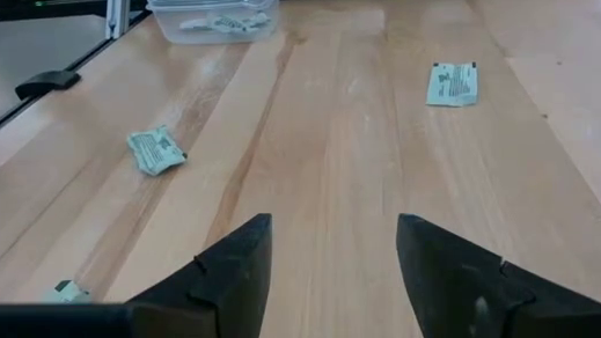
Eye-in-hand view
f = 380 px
Operator: Pixel (337, 132) to pixel (176, 218), how far in mm?
Robot: 118 mm.
Operator: Pixel (268, 17) to pixel (74, 72), how far in mm?
Robot: 205 mm.
Operator: Pixel (397, 148) to pixel (271, 88), how far in mm?
Robot: 128 mm.
Operator: Estimate the camera's range to pixel (74, 72). Give it in mm.
Robot: 374 mm.
Operator: I want to know how far pixel (268, 17) is from the camera. Give it in mm.
Robot: 400 mm.
Operator: What's the camera's distance to pixel (397, 148) in mm?
Robot: 236 mm.
